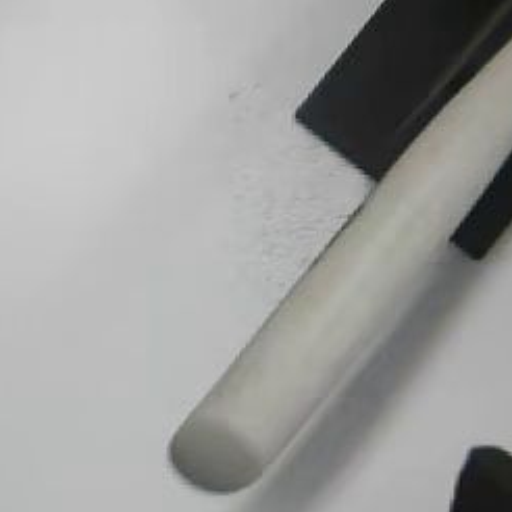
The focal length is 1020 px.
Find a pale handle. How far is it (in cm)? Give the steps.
Pixel: (354, 290)
Edge pixels: (362, 208), (428, 262)
Span in pixels = √((428 − 362)² + (262 − 208)²) = 85 px
True span ≈ 1.7 cm
Distance = focal length × true span ÷ span in pixels = 1020 × 1.7 ÷ 85 = 20.4 cm
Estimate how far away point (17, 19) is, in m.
0.341
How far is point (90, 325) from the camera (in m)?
0.342
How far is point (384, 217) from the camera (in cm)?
19.6
